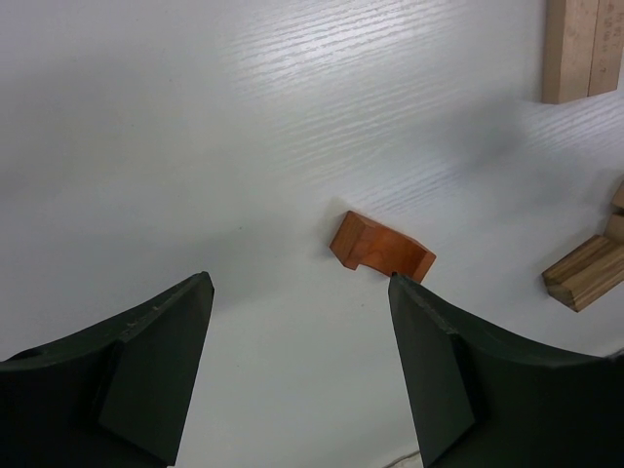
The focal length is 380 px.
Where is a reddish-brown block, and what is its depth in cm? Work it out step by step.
Location: (363, 241)
Edge pixels: (337, 233), (425, 274)
Apparent size = √((425 - 337)² + (274 - 233)²) = 97 px
Physical size ≈ 6.4 cm
Depth = focal length · physical size / apparent size = 380 · 6.4 / 97 = 25.1 cm
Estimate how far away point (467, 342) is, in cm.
7.9
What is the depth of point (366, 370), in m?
0.309
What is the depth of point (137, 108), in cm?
19.7
